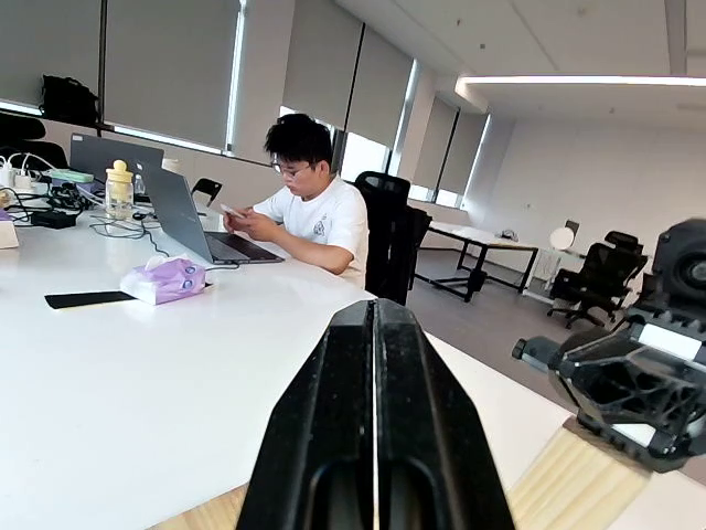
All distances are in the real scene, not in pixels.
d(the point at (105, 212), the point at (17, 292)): 62 cm.
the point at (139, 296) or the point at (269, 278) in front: The point at (139, 296).
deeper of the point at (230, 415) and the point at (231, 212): The point at (231, 212).
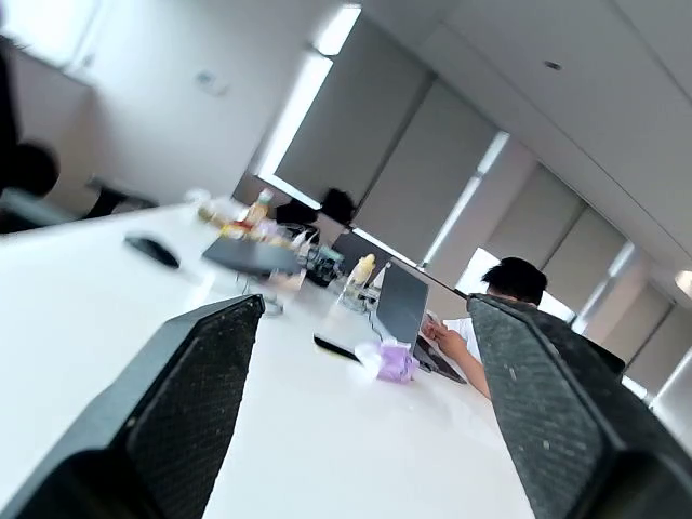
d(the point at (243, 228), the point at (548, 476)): 117 cm.
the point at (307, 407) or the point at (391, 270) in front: The point at (307, 407).
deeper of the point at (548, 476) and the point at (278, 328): The point at (278, 328).
